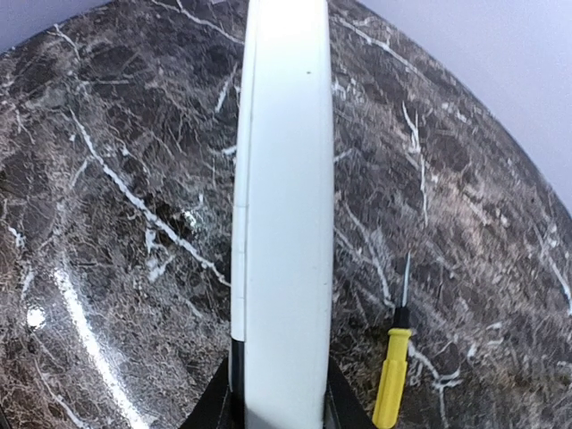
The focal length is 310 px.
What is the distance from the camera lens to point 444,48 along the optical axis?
419 millimetres

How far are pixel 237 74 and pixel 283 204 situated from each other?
0.31 metres

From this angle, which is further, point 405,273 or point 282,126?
point 405,273

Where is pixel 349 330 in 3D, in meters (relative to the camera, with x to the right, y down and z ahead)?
(0.056, 0.090, 0.225)

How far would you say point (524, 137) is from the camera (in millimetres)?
372

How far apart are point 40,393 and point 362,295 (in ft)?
0.92

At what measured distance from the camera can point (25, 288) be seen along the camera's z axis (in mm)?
197

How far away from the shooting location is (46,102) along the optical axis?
0.28 meters

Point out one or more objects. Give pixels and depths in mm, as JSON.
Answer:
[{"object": "screwdriver", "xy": [392, 380], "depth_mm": 196}]

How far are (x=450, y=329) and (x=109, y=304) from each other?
0.951 ft

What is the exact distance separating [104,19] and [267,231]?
1.678 ft

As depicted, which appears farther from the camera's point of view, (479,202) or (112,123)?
(479,202)

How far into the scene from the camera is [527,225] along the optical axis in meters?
0.30

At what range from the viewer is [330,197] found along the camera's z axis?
2.88 inches

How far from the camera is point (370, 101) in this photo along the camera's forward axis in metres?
0.34

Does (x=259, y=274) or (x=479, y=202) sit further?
(x=479, y=202)

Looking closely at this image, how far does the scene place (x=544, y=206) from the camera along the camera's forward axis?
0.32 m

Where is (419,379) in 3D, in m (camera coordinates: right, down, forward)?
(0.119, 0.137, 0.213)
